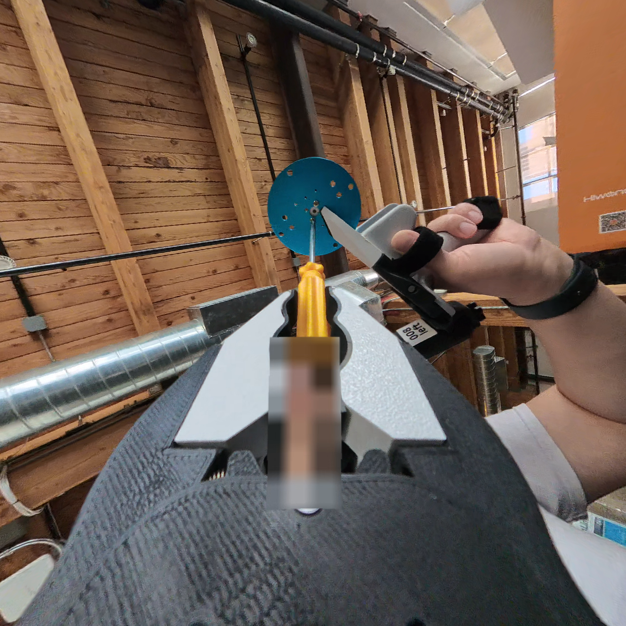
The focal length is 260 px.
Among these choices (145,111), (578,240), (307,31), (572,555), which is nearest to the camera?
(572,555)

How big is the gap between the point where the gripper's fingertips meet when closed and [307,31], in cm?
417.6

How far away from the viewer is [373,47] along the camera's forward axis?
366.1 cm

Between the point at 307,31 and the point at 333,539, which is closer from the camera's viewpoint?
the point at 333,539

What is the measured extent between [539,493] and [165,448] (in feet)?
1.288

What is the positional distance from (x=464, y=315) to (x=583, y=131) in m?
0.221

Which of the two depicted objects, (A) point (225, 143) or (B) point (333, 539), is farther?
(A) point (225, 143)

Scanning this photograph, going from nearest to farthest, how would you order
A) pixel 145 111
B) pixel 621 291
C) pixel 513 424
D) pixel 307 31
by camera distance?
pixel 513 424
pixel 621 291
pixel 145 111
pixel 307 31

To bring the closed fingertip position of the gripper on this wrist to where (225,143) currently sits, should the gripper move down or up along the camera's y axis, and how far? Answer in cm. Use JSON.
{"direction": "up", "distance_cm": 166.1}

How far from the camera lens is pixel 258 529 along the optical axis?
46mm

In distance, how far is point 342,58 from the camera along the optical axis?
3642mm

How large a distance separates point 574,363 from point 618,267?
8.891ft

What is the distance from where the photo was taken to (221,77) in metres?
2.452

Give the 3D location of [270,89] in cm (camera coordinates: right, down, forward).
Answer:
(-51.1, -268.8, 315.4)

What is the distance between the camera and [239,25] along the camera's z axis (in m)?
2.908

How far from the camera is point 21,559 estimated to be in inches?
63.58

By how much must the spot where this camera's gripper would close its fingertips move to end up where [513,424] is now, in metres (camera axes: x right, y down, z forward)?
(0.252, 0.153, 0.175)

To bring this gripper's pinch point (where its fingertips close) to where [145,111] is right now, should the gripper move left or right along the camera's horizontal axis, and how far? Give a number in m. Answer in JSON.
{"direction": "left", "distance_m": 1.484}

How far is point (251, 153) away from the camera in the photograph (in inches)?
117.55

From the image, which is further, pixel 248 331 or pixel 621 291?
pixel 621 291

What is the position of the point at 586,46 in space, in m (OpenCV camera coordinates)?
(0.258, -0.251, 0.247)

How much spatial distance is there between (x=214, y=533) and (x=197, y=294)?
279.5cm

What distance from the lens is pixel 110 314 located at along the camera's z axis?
216.0 cm

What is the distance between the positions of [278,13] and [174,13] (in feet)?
3.305

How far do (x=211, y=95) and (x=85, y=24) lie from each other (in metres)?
0.958

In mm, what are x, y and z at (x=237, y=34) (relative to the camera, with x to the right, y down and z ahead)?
(-833, -3074, 2898)

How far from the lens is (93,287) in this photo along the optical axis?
2.095 metres
